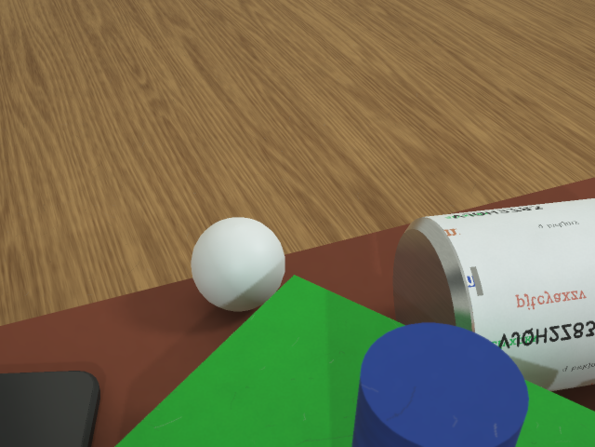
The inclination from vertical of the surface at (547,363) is 5°.
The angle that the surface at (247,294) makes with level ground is 89°.
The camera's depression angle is 36°.
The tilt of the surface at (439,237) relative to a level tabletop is 44°.
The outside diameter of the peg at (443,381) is 2.8 cm.
